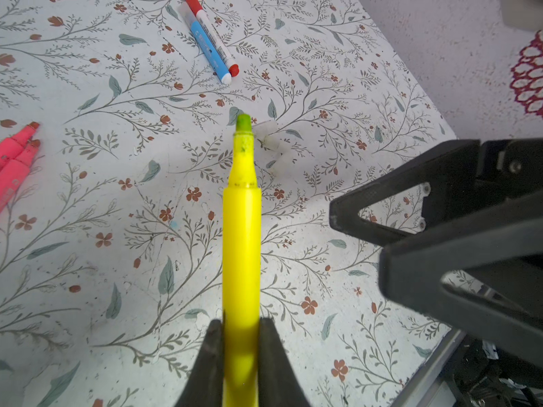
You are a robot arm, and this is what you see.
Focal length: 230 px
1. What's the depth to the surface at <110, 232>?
That's 196 mm.
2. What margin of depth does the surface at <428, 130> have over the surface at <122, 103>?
Estimated 237 mm.
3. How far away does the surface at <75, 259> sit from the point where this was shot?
About 178 mm from the camera.
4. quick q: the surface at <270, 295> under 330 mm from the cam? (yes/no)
yes
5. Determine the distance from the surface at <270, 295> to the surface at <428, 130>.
About 440 mm.
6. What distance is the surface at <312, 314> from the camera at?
That's 254 mm.
